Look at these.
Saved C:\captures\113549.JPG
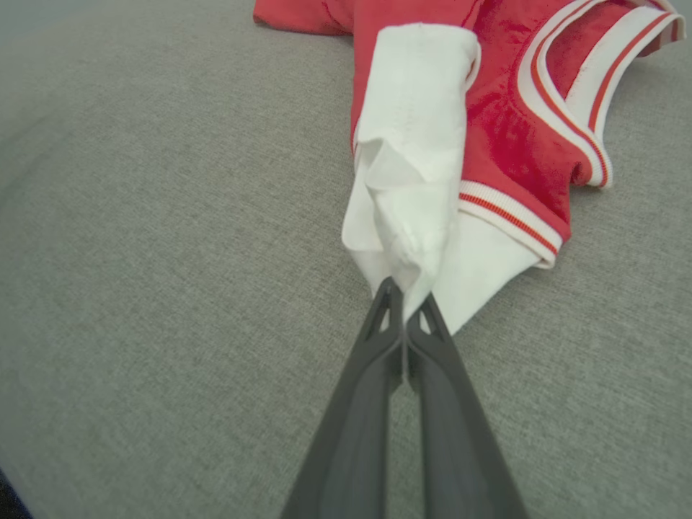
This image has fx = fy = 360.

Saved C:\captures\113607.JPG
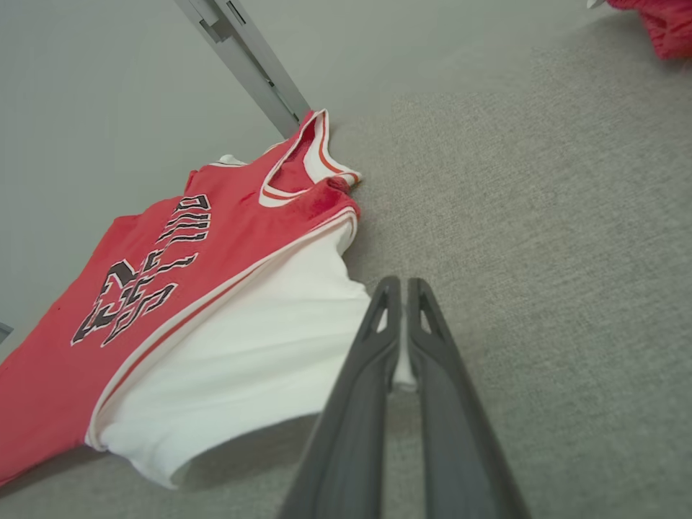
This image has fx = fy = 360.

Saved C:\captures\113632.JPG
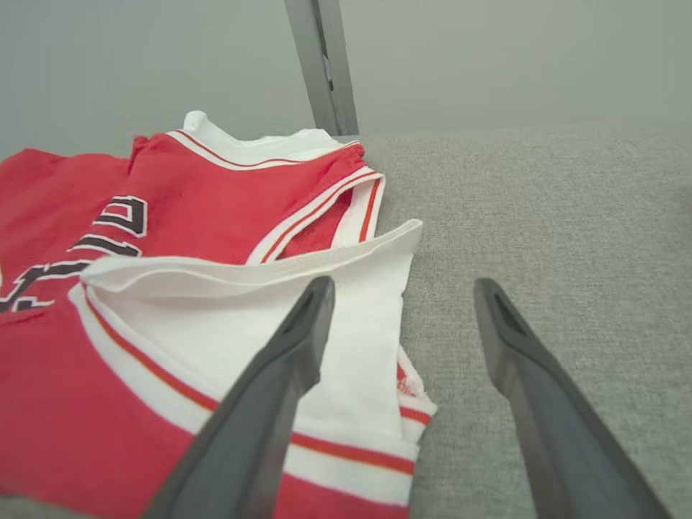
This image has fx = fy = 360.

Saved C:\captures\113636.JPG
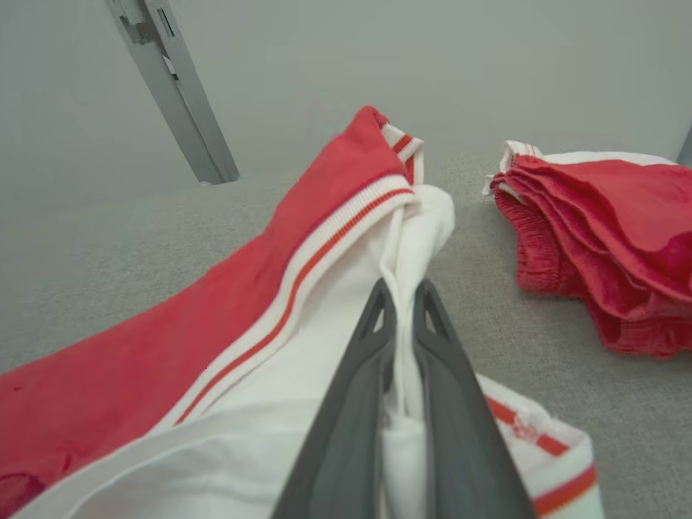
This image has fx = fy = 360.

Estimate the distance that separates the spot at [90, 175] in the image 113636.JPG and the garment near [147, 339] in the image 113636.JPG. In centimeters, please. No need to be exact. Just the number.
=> 60
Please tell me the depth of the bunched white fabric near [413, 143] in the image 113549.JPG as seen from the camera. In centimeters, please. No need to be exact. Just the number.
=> 11
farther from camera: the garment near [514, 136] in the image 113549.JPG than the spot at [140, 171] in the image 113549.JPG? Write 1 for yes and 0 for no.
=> 0
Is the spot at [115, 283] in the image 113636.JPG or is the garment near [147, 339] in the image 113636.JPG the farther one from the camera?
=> spot at [115, 283] in the image 113636.JPG
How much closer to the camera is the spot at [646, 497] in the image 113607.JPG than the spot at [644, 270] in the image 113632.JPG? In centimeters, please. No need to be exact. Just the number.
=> 7
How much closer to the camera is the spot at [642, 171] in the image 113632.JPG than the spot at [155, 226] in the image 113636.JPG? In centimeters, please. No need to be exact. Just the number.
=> 11
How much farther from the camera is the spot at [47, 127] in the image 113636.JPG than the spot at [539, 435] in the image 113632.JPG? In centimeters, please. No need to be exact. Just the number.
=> 55
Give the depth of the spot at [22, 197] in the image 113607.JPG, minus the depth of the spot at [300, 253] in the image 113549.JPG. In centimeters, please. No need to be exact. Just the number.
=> 63
